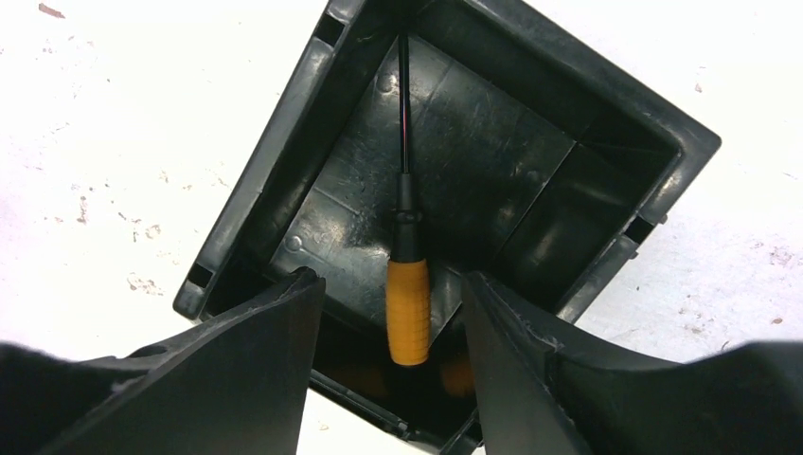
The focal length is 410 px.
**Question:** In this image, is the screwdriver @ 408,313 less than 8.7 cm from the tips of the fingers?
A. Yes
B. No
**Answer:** A

